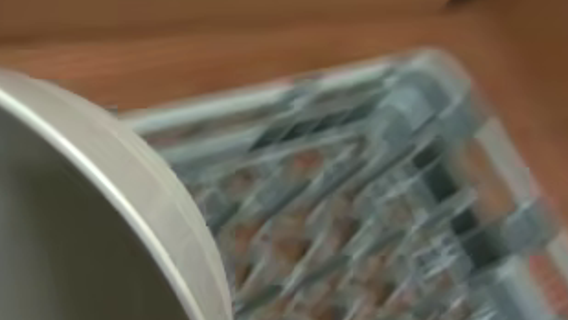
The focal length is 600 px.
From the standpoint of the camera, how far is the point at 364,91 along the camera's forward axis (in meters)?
0.46

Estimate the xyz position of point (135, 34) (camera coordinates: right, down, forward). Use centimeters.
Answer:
(-12.5, -10.5, 49.0)

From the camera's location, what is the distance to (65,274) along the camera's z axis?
0.450 feet

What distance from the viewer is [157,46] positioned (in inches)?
19.44

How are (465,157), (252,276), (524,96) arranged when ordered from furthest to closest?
(524,96) > (465,157) > (252,276)

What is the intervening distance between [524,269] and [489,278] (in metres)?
0.03

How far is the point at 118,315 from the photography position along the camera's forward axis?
0.435 feet

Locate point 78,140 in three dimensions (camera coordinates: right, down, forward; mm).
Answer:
(-28, -3, 79)

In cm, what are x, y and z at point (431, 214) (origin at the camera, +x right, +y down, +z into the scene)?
(12.0, 4.5, 50.5)

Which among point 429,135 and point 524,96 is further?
point 524,96

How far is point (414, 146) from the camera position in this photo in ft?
1.66

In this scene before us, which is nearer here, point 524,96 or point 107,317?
point 107,317

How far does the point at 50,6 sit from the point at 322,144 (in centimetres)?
23.3

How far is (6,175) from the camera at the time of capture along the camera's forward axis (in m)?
0.13

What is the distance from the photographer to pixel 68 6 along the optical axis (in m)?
0.43

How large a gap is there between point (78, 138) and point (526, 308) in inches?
17.49

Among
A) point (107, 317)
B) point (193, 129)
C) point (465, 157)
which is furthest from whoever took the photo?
point (465, 157)

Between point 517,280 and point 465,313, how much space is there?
45mm

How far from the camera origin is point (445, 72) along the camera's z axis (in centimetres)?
47.6

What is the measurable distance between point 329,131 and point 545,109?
0.33m

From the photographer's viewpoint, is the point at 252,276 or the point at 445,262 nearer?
the point at 252,276

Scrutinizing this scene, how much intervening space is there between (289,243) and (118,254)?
1.026 feet

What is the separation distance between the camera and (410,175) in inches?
20.28
